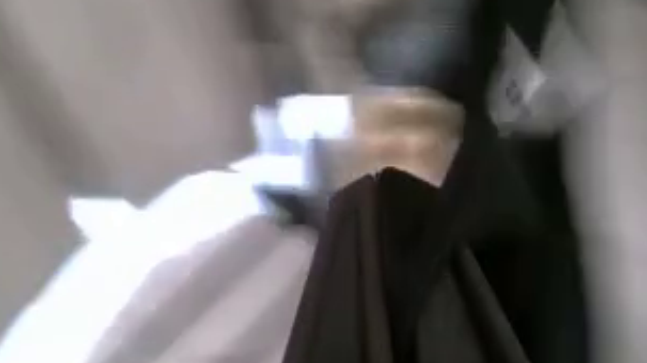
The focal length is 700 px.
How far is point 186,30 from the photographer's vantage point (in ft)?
3.73

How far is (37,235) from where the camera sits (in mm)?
1142

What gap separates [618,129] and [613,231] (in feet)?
0.82

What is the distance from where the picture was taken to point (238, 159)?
4.472 ft

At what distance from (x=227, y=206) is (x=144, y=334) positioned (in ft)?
0.93

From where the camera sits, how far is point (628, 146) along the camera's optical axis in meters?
1.30

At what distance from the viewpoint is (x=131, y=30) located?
107.7 centimetres

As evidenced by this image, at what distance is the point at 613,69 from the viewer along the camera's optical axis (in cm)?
144.3

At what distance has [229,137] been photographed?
1.33m

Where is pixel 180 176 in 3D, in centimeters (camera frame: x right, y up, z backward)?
(-26.7, 0.8, -130.7)

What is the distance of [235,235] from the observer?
1.24 m

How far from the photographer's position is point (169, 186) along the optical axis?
1.31 m

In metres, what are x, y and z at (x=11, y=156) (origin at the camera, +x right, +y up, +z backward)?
(-0.468, 0.036, -1.047)

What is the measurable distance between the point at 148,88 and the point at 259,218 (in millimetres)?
299

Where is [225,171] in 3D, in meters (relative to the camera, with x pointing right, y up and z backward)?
(-0.186, 0.016, -1.331)
